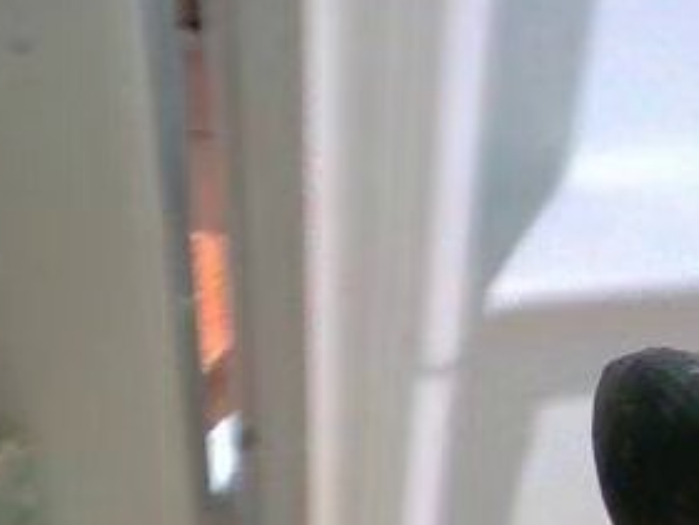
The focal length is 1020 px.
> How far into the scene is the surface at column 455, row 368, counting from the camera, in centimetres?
30.5 cm
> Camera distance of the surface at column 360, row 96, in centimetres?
31.7 cm
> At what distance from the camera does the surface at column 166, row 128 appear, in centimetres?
36.3 cm
